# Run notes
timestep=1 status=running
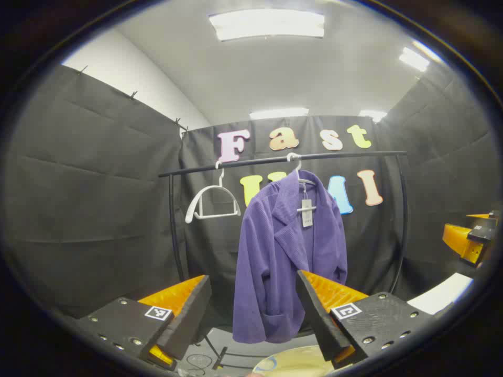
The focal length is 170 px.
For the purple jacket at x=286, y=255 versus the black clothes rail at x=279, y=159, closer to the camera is the purple jacket.
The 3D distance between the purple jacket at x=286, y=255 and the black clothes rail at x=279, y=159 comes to 34 cm.
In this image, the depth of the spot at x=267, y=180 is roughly 119 cm.
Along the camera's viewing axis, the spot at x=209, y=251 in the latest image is 106 cm out.
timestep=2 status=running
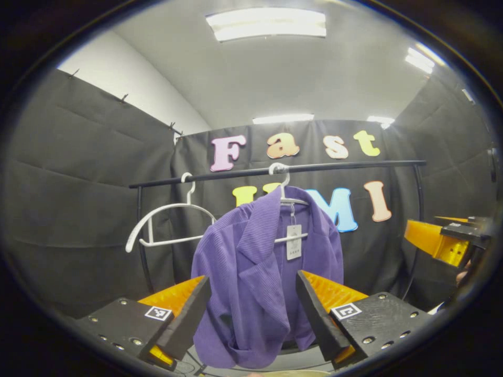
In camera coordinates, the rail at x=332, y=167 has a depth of 38 cm.
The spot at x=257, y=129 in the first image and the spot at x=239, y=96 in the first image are 154 cm apart.
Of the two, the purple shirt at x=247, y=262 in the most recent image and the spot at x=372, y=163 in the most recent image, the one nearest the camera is the purple shirt at x=247, y=262 in the most recent image.
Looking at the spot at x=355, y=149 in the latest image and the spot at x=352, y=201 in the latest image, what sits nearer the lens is the spot at x=352, y=201 in the latest image.
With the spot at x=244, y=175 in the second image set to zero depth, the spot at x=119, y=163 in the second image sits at 42 cm.
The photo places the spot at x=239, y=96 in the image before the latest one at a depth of 238 cm.
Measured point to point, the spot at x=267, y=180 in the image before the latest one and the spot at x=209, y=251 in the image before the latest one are 70 cm apart.
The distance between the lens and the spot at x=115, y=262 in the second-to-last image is 62 cm.
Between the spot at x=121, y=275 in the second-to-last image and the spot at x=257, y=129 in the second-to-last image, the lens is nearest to the spot at x=121, y=275 in the second-to-last image.
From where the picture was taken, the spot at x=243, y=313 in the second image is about 25 cm away.
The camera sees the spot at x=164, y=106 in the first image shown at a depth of 156 cm.
